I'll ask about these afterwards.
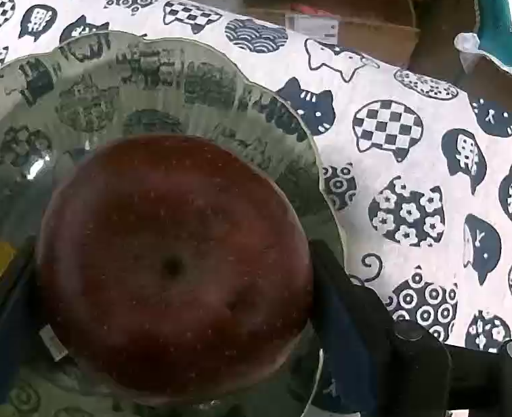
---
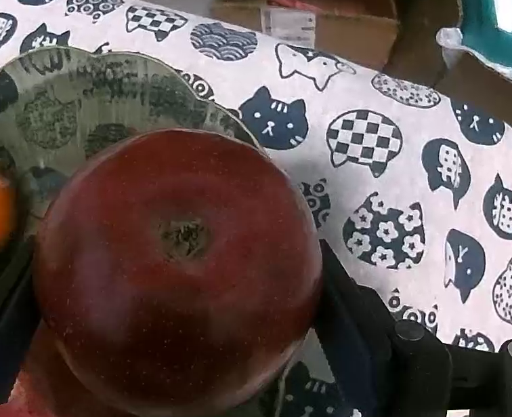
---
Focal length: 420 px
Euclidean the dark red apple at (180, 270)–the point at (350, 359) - 1.7 in
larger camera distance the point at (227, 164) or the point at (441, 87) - The point at (441, 87)
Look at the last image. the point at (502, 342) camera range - 7.7 in
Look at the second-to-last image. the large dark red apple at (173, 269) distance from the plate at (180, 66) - 7.3 in
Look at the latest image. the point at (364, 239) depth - 7.6 in
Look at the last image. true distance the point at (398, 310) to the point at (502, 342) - 3.1 in
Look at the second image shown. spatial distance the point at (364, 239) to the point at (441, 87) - 10.5 in
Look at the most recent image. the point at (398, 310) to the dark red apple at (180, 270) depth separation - 3.9 in
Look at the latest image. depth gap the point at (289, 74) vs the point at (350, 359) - 5.4 in
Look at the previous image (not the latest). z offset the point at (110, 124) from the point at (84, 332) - 6.2 in
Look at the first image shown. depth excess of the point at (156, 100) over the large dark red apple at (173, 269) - 6.2 in
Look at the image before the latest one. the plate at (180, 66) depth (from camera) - 9.5 in
